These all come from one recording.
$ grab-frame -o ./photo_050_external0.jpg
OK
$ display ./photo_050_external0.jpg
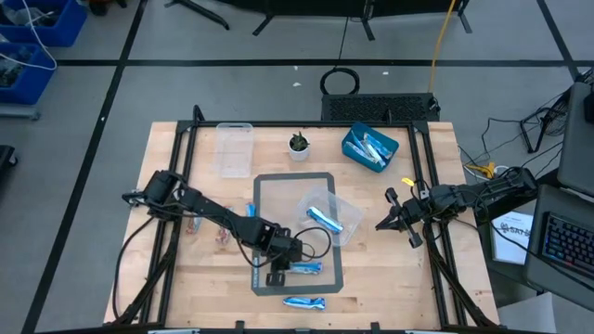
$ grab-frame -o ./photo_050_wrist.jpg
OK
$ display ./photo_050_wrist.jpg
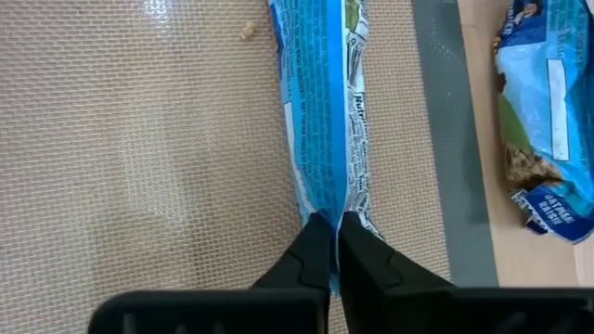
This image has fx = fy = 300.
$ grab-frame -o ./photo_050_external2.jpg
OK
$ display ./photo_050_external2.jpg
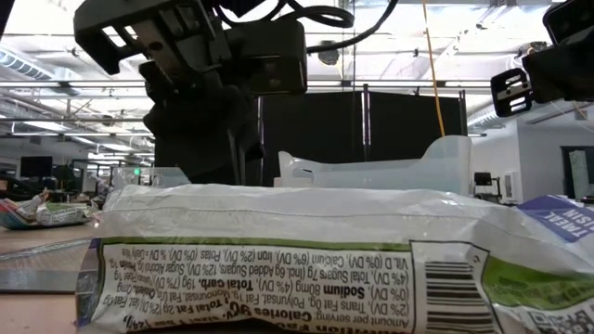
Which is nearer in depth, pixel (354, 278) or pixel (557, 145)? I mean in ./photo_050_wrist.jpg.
pixel (354, 278)
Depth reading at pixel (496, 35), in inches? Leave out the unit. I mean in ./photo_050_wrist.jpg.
5.9
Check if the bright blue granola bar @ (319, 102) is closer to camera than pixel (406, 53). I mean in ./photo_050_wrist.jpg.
Yes.
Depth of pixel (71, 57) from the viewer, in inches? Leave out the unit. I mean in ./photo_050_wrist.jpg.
4.2
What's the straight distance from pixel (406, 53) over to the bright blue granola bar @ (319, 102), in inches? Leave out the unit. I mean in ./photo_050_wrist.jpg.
2.3
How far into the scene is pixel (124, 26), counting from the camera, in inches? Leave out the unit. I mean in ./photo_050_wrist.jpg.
4.4
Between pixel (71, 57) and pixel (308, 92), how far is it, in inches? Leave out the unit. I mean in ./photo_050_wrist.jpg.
3.4
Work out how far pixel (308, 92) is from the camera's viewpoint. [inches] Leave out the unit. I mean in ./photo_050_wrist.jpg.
4.5
